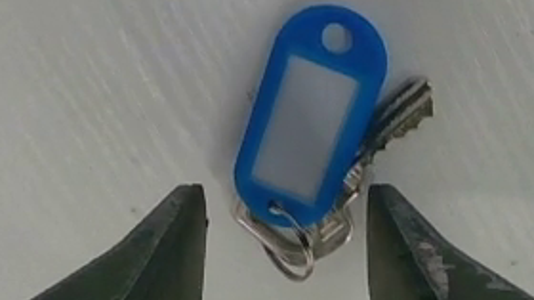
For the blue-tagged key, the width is 0.022m.
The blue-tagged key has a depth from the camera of 0.142m.
